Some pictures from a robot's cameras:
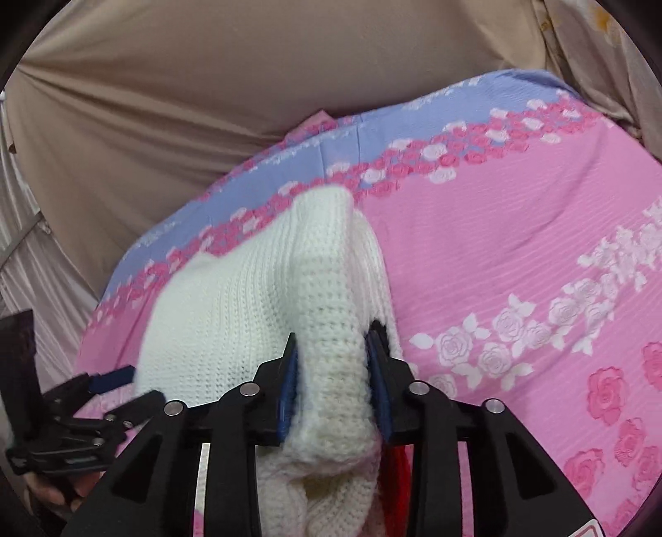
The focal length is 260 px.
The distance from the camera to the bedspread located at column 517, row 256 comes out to 16 cm.
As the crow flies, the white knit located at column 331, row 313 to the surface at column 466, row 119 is 39 cm.
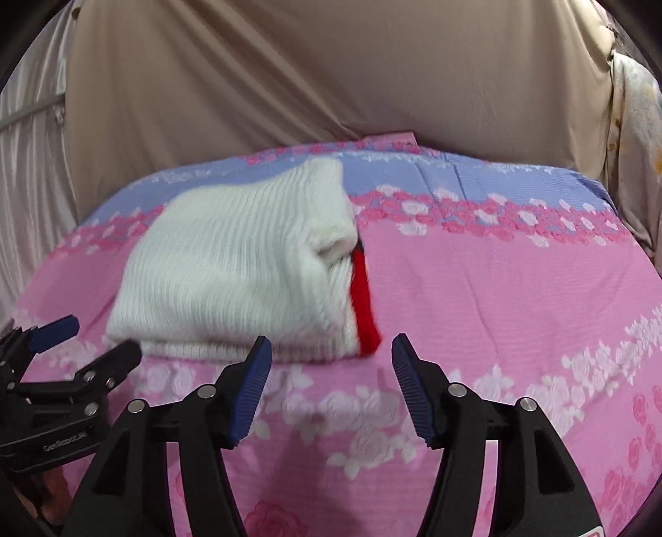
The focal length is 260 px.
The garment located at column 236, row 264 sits 17 cm from the camera.
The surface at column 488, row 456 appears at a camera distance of 11 cm.
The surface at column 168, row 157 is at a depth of 55 cm.
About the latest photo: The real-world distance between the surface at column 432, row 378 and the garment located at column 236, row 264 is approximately 14 cm.
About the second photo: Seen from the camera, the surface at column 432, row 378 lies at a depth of 8 cm.
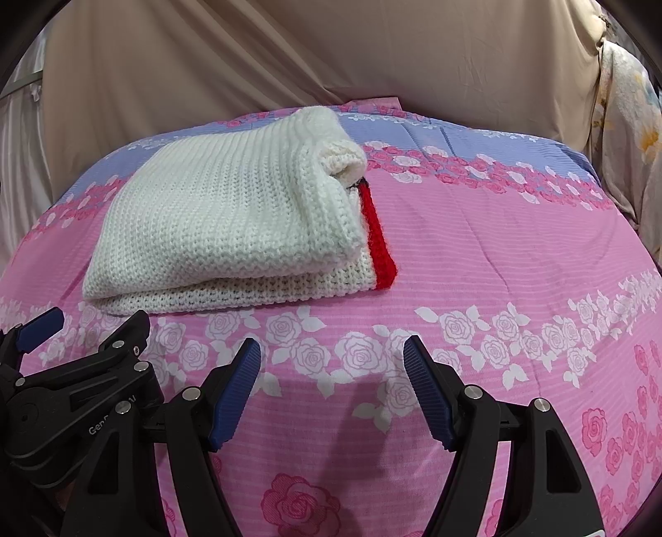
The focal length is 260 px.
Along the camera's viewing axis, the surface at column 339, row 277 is 15 cm out.
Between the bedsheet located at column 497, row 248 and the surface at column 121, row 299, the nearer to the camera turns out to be the surface at column 121, row 299.
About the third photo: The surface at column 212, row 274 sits 13 cm from the camera.
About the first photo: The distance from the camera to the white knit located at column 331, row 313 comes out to 11 cm.
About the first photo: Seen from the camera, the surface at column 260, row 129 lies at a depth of 54 cm.
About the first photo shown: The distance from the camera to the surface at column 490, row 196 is 21 cm.
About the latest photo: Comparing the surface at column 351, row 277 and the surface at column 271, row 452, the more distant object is the surface at column 351, row 277.
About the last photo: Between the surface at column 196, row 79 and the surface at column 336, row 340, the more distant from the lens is the surface at column 196, row 79.
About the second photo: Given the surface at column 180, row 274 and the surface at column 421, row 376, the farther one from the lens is the surface at column 180, row 274.
